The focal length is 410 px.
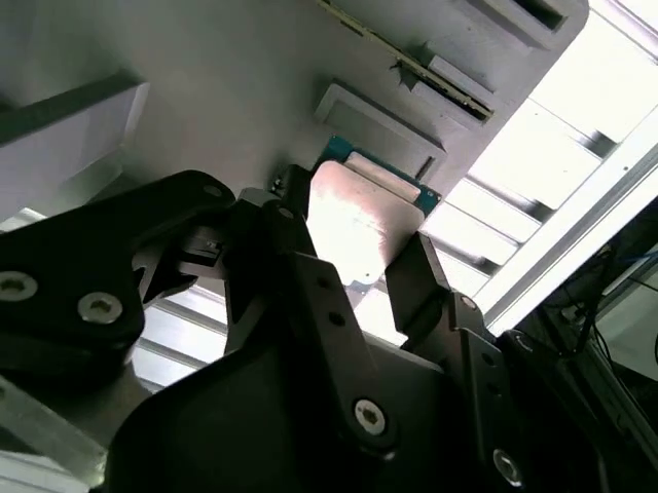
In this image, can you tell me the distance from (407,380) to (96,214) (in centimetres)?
7.3

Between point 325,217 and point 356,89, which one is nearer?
point 325,217

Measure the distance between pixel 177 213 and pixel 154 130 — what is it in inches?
4.23

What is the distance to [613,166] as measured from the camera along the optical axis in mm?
191

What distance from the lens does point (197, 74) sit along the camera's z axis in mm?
170

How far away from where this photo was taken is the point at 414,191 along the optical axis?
14.5 centimetres

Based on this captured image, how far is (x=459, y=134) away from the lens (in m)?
0.178

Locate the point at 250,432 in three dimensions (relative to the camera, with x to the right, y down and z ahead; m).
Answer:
(-0.012, 0.029, 0.062)

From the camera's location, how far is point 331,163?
0.452 feet

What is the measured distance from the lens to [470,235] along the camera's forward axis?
0.215 meters

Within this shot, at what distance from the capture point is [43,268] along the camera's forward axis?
6.8cm

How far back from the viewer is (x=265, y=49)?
0.540 ft

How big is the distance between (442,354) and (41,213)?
0.212 m

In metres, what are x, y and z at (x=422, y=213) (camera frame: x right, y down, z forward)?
(0.034, -0.011, 0.148)

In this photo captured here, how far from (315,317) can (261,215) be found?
4.3cm

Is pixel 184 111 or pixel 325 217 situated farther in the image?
pixel 184 111

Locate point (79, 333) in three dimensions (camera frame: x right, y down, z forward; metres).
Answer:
(-0.038, 0.014, 0.061)

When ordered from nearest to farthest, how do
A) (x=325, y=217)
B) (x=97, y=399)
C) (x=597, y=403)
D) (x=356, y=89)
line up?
(x=97, y=399) < (x=325, y=217) < (x=356, y=89) < (x=597, y=403)

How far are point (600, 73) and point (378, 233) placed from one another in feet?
0.391

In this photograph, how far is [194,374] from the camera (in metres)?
0.068

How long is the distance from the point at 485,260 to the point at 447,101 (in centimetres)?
10.5

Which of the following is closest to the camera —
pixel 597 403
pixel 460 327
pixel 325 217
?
pixel 460 327
